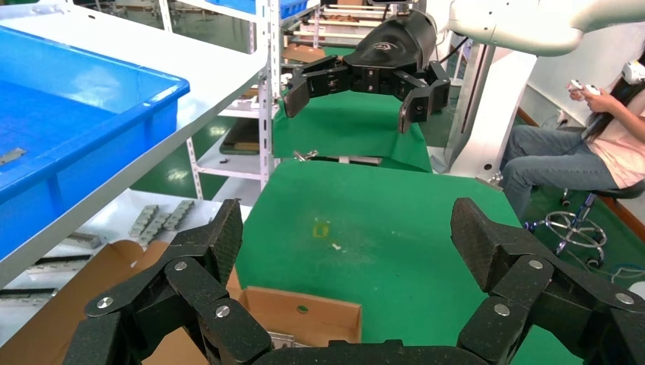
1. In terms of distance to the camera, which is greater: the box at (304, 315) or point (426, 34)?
The box at (304, 315).
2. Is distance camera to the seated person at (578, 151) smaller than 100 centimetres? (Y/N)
N.
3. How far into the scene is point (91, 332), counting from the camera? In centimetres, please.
About 8 centimetres.
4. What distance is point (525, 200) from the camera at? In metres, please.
About 1.62 metres.
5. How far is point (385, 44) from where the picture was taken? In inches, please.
About 13 inches.
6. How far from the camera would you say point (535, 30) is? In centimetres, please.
About 52 centimetres.
